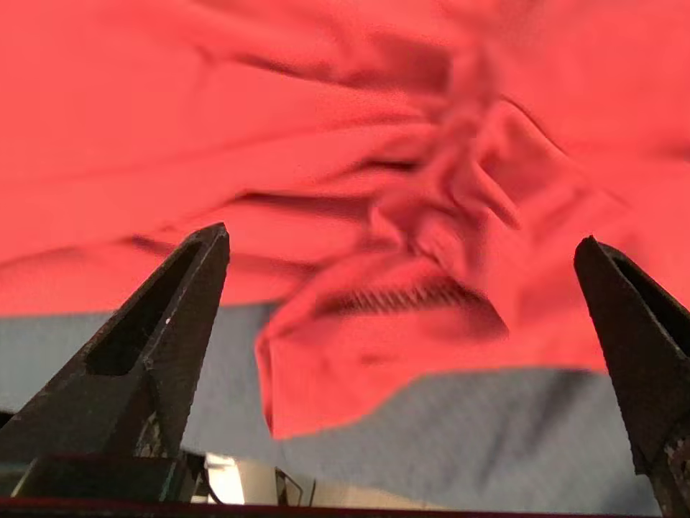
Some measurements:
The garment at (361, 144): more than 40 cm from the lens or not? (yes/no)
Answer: no
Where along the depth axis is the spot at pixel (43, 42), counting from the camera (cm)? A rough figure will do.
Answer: 17 cm
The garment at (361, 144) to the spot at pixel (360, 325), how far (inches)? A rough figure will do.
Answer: 3 in
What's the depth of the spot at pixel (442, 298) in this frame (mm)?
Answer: 212 mm
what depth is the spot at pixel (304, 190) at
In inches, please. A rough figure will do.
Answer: 8 in
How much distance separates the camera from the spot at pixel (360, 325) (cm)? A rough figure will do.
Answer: 21 cm
